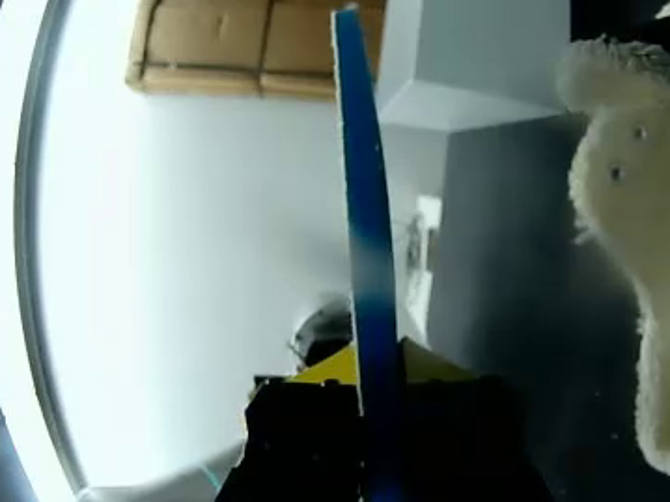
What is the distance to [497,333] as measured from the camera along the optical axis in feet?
1.347

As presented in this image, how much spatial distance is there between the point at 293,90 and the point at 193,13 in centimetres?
54.9

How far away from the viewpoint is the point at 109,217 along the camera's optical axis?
5.013ft

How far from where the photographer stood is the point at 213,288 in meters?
1.582

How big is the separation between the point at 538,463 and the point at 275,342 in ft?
4.675

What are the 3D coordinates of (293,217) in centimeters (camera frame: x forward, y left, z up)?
(152.5, 15.9, 12.8)

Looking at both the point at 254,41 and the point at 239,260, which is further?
the point at 239,260

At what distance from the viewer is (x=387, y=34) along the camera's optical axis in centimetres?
59.5

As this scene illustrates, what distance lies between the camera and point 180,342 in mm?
1632

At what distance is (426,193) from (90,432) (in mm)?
2152

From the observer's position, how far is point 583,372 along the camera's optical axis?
242 millimetres

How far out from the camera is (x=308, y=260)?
1.559 meters

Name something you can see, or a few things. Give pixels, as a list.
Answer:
- insole (359, 228)

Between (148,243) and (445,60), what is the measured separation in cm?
155.2

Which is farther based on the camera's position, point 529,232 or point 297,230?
point 297,230

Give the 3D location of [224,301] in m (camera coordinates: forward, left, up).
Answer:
(1.592, 0.456, -0.213)

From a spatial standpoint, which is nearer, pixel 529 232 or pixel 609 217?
pixel 609 217

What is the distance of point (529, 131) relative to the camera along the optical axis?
0.358m
